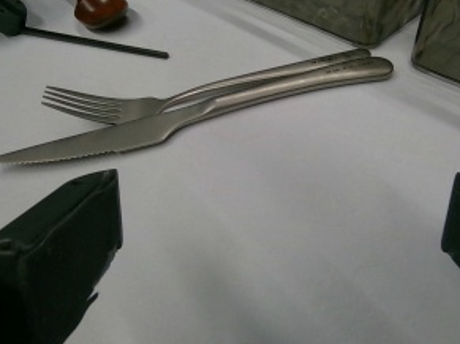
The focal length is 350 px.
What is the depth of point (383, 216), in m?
0.141
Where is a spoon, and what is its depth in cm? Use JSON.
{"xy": [100, 10], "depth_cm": 27.1}
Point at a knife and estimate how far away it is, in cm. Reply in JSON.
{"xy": [147, 131], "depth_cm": 18.8}
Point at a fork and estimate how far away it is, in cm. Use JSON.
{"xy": [109, 111], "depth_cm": 20.4}
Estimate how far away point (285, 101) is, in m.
0.195
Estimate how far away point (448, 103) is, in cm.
17.7
